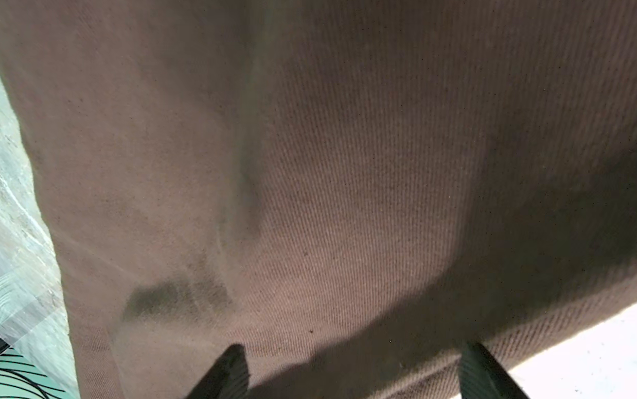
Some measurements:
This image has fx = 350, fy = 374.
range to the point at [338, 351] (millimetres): 156
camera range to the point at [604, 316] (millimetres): 88
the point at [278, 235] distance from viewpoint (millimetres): 128
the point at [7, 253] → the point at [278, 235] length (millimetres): 385
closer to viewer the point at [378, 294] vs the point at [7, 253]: point at [378, 294]
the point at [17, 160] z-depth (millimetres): 249
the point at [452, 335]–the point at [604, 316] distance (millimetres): 44
